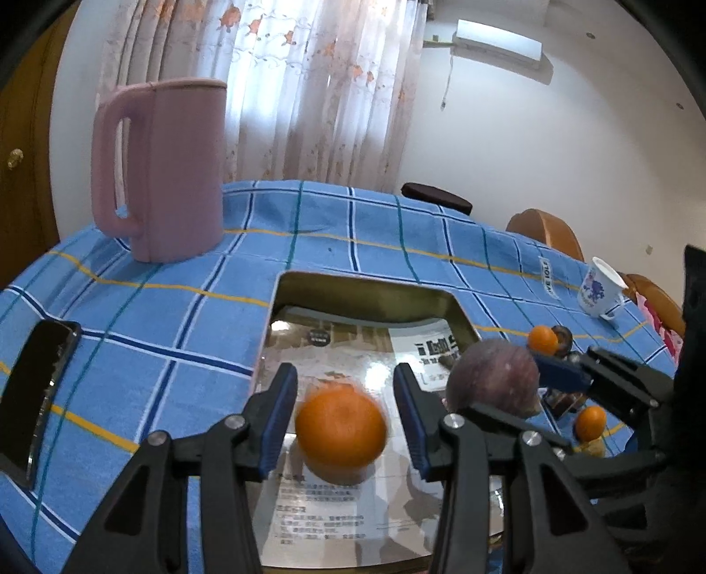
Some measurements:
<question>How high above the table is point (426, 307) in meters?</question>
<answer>0.024</answer>
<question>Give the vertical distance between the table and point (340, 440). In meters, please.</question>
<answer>0.032</answer>
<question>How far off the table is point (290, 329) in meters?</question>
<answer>0.000</answer>
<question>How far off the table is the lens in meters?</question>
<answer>0.151</answer>
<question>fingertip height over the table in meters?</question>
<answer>0.048</answer>
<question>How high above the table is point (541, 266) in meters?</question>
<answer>0.033</answer>
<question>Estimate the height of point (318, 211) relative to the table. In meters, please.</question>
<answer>0.030</answer>
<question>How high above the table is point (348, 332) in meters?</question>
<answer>0.000</answer>
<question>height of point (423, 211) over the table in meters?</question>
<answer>0.054</answer>
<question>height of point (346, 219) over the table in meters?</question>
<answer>0.025</answer>
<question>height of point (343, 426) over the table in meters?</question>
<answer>0.034</answer>
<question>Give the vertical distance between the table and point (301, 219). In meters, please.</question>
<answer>0.018</answer>
